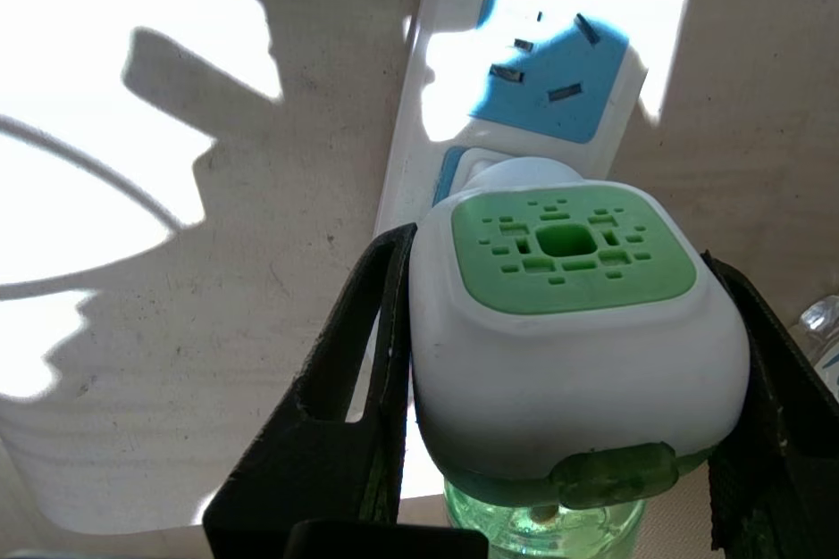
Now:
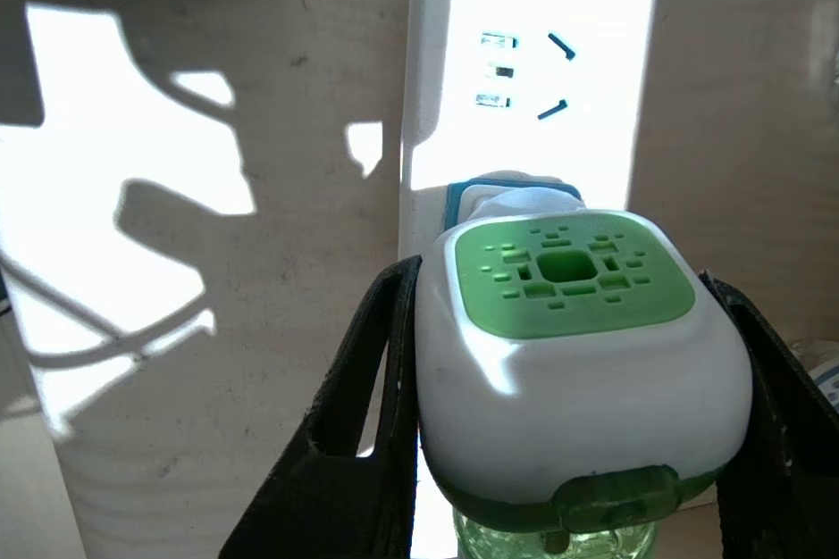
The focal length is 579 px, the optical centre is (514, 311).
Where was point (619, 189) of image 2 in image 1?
hidden
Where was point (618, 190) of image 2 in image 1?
hidden
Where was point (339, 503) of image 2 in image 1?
on the gripper
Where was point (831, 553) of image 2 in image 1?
on the gripper
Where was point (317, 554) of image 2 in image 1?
on the gripper
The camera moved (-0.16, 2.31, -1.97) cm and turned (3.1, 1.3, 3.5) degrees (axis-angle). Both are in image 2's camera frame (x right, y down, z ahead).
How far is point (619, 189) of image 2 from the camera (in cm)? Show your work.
Same point in image 1: hidden, so can't triangulate
Depth ~ 22.2 cm
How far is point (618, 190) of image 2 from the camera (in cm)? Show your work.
Same point in image 1: hidden, so can't triangulate
Depth ~ 22.2 cm
